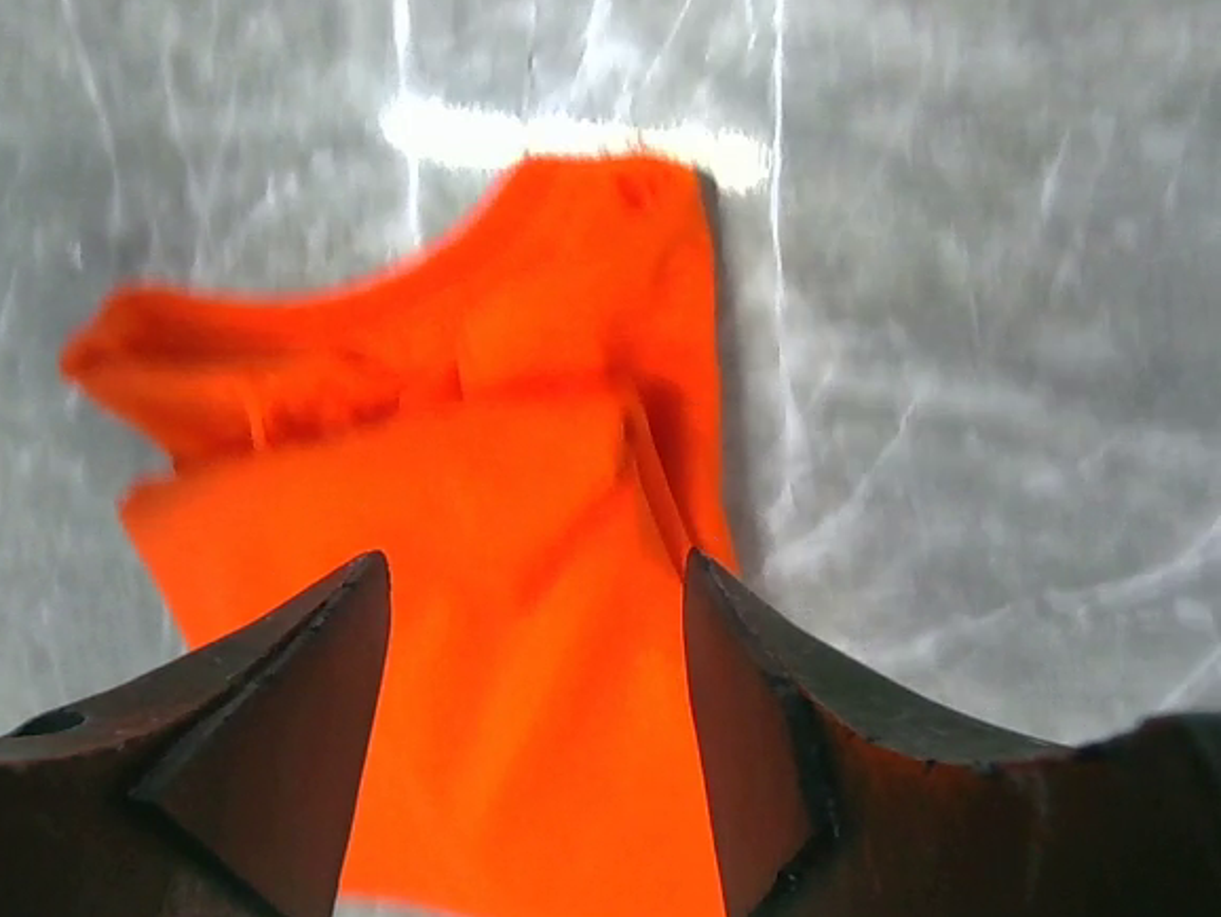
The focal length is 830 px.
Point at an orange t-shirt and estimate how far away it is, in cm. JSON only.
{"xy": [491, 415], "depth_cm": 21.9}
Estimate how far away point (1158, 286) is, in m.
0.195
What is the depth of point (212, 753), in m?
0.076
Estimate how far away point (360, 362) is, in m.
0.267
